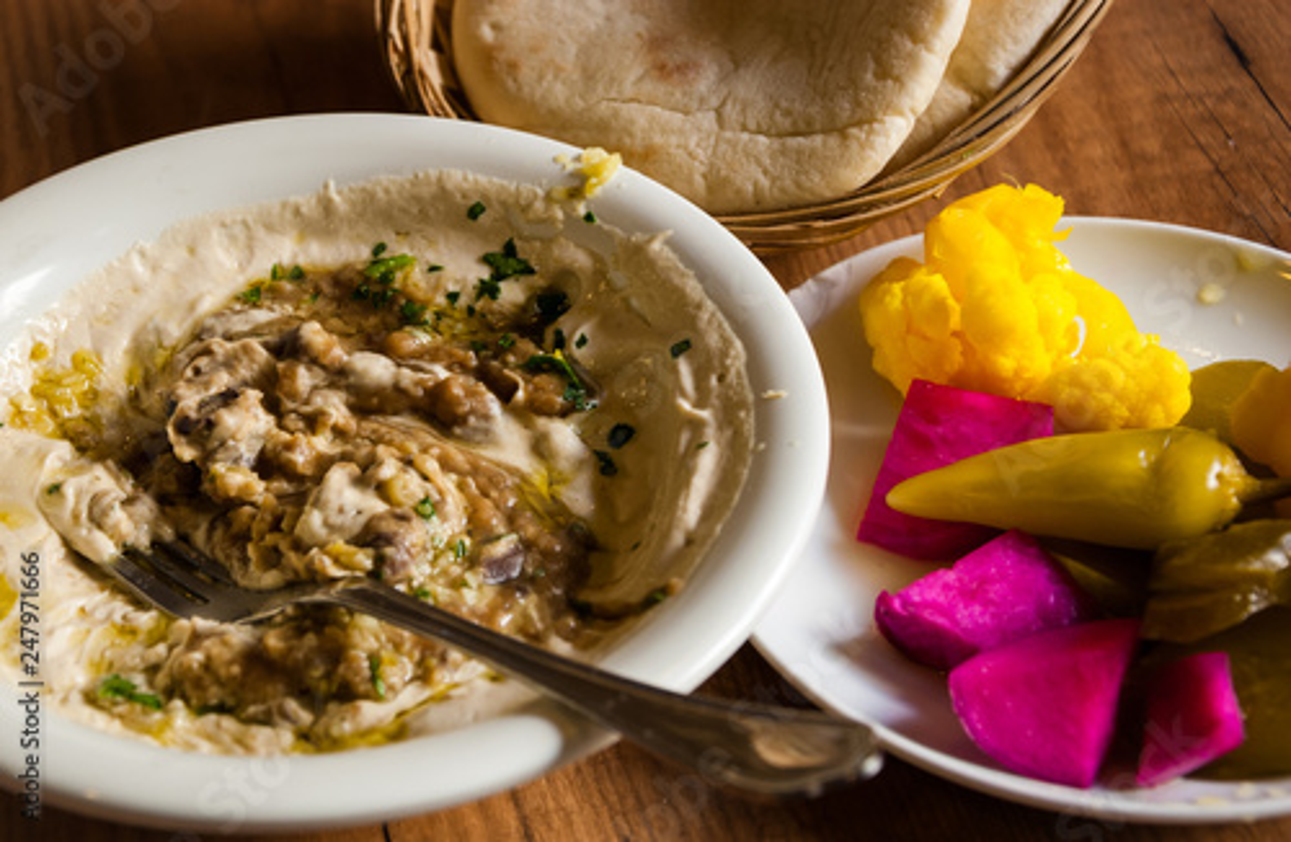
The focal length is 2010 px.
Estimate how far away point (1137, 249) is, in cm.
56.4
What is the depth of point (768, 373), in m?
0.454
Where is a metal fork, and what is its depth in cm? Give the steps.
Location: (569, 683)
Endpoints: (104, 566), (871, 768)
Span in pixels = √((871 - 104)² + (768 - 566)²) = 793 px
Actual span ≈ 15.3 cm
Depth = focal length · actual span / span in pixels = 2010 · 15.3 / 793 = 38.8 cm
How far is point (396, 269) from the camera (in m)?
0.503
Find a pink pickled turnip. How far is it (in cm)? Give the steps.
Location: (982, 603)
Endpoints: (881, 631), (1070, 577)
Span in pixels = √((1070 - 881)² + (631 - 577)²) = 197 px
Actual span ≈ 4.6 cm
Depth = focal length · actual span / span in pixels = 2010 · 4.6 / 197 = 46.9 cm
